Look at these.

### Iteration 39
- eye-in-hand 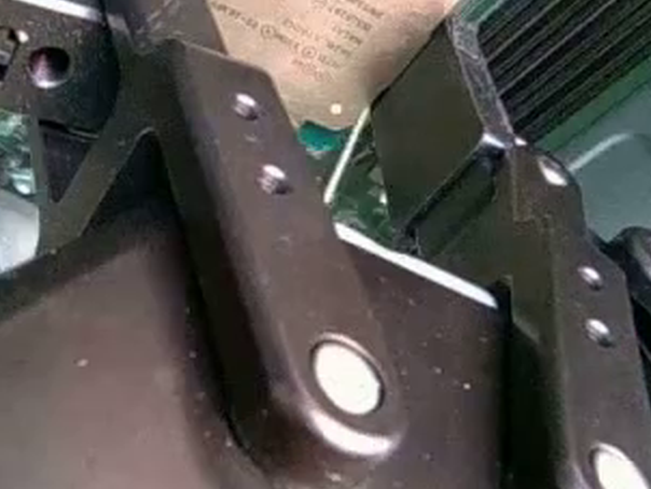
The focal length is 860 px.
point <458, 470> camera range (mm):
70
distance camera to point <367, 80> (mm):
145
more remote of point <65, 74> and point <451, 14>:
point <451, 14>

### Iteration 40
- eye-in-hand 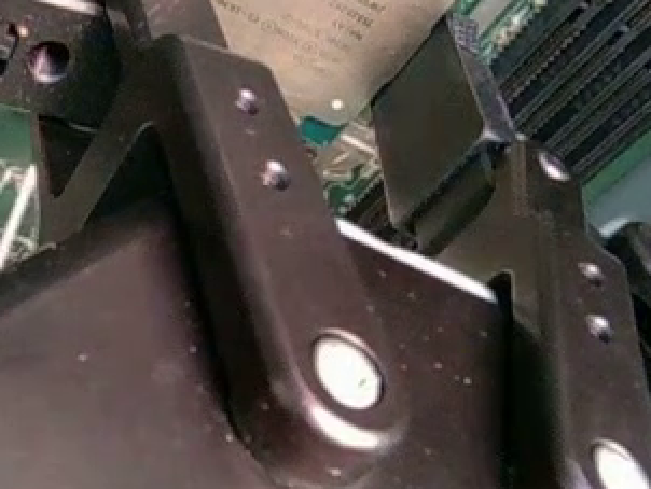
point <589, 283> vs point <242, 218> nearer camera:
point <242, 218>

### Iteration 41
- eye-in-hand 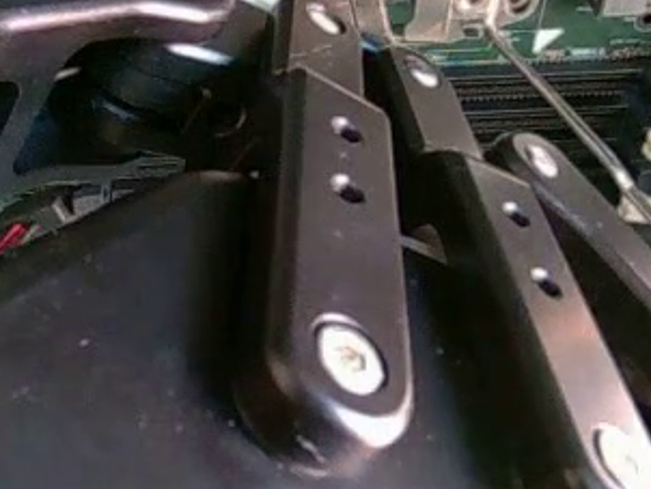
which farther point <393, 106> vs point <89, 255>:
point <393, 106>
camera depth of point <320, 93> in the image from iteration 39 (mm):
146
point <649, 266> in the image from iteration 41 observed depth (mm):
109

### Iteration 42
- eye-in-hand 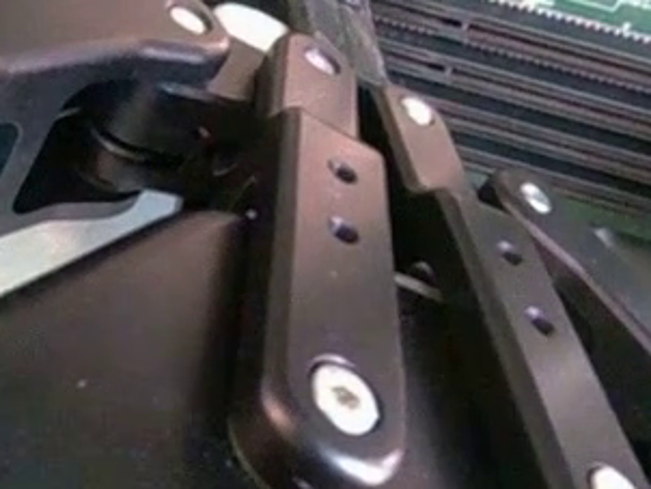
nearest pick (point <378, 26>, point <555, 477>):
point <555, 477>

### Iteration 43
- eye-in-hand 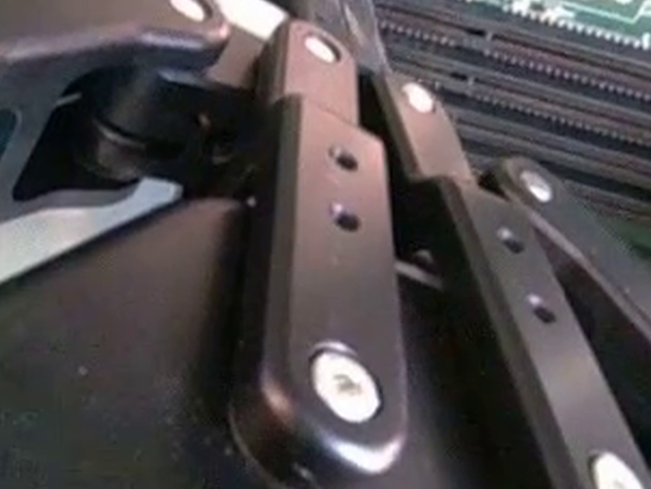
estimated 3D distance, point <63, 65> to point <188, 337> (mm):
38
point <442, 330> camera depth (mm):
84
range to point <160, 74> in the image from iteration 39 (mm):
82

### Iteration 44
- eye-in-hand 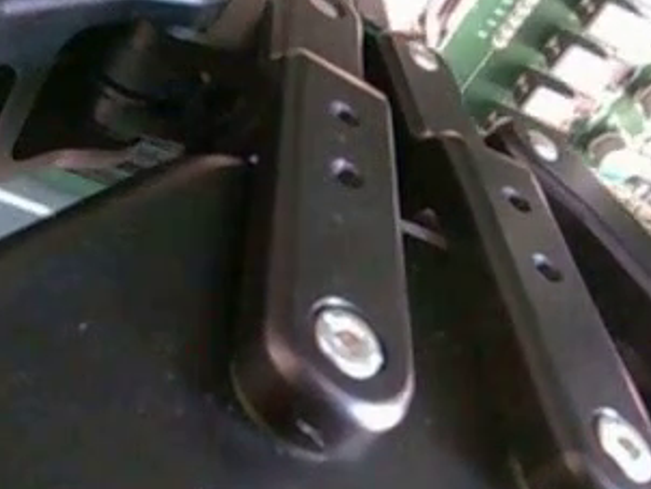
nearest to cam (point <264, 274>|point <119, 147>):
point <264, 274>
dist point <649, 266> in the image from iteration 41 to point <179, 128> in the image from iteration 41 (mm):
60
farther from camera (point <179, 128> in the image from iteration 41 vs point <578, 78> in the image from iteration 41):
point <578, 78> in the image from iteration 41
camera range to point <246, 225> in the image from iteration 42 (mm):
85
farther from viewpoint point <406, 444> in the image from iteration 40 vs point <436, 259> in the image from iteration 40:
point <436, 259> in the image from iteration 40
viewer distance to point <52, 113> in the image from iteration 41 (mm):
101
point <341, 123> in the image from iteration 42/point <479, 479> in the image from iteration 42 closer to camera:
point <479, 479> in the image from iteration 42
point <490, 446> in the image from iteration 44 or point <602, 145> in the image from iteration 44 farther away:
point <602, 145> in the image from iteration 44
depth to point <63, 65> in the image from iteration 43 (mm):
89
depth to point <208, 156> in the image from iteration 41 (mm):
105
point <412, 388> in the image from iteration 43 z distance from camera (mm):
75
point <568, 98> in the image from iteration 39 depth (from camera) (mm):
231
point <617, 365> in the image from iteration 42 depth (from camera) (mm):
104
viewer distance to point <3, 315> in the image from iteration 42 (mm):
62
